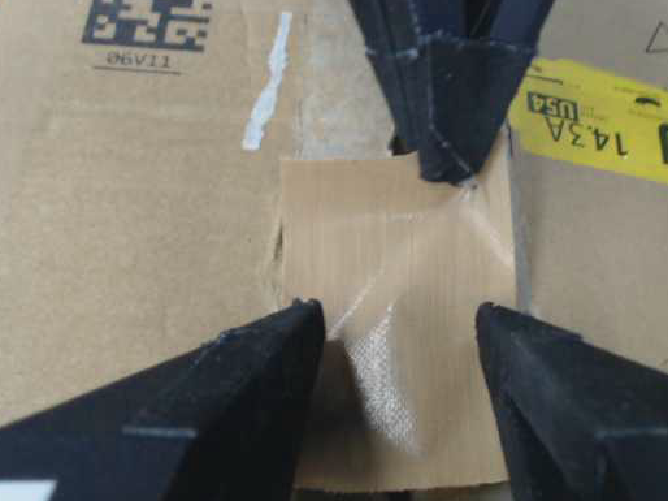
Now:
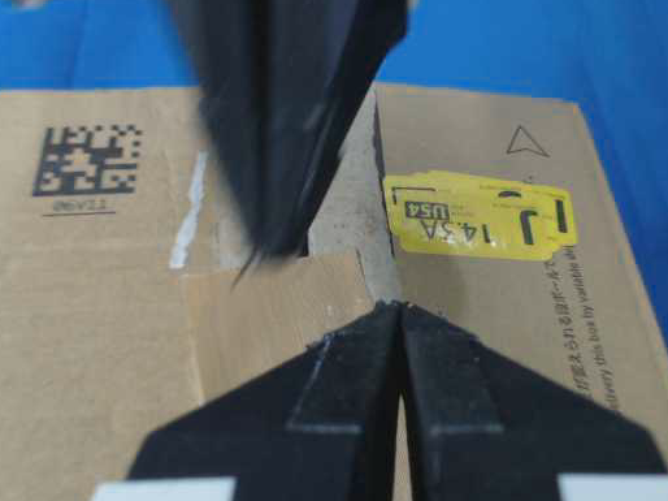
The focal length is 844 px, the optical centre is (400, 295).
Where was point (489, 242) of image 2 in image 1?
[622, 155]
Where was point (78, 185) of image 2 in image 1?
[137, 35]
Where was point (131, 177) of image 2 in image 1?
[201, 33]
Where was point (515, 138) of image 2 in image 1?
[655, 36]
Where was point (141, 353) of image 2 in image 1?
[203, 246]
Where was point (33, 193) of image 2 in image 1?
[83, 39]
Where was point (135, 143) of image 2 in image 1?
out of view
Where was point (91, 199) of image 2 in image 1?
[152, 54]
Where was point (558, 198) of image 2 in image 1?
out of view
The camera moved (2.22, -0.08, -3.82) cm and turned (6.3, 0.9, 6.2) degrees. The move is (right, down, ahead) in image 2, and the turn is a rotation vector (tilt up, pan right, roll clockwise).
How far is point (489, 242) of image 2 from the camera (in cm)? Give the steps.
In image 1: (622, 155)
Lens distortion: small
Without the rotation = (622, 155) rotated by (-6.3, -0.9, -6.2) degrees = (594, 227)
Parallax in x = 594 - 489 = 105 px
Pixels from centre = 594 - 400 = 194 px
Depth = (focal length × move right - pixels from centre × move ahead) / parallax = (844 × 2.22 - 194 × (-3.82)) / 105 = (1873.68 - (-741.08)) / 105 = 2614.76 / 105 = 24.9 cm
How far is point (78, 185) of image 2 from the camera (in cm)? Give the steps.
In image 1: (137, 35)
Lens distortion: small
Without the rotation = (137, 35) rotated by (-6.3, -0.9, -6.2) degrees = (108, 162)
Parallax in x = 108 - 78 = 30 px
Pixels from centre = 108 - 400 = -292 px
Depth = (focal length × move right - pixels from centre × move ahead) / parallax = (844 × 2.22 - (-292) × (-3.82)) / 30 = (1873.68 - 1115.44) / 30 = 758.24 / 30 = 25.3 cm
